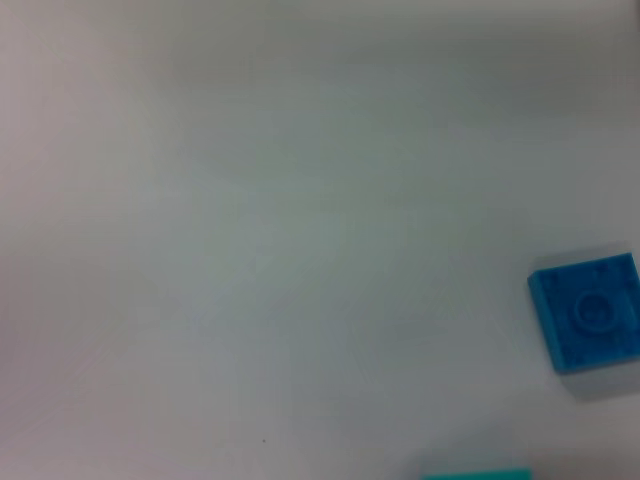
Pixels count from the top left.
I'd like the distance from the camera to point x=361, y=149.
Roughly 22.4 cm.
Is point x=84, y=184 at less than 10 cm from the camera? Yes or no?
No.
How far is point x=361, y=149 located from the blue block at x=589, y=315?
Roughly 9.7 cm.
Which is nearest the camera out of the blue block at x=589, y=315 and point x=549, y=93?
The blue block at x=589, y=315.
